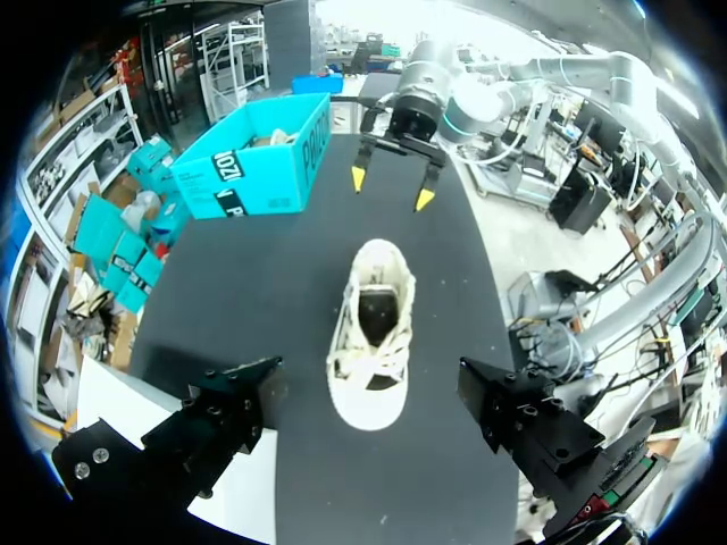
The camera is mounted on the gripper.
Hey, which is nearer the camera, pixel x=440, y=162 or pixel x=367, y=447?
That would be pixel x=367, y=447.

Along the viewing direction, how far away is pixel x=486, y=141?
240.8 cm, roughly.

Which one is closer up, pixel x=535, y=313 or pixel x=433, y=455?
It's pixel x=433, y=455.

What is the depth value of pixel x=339, y=417?
Roughly 27.1 cm.

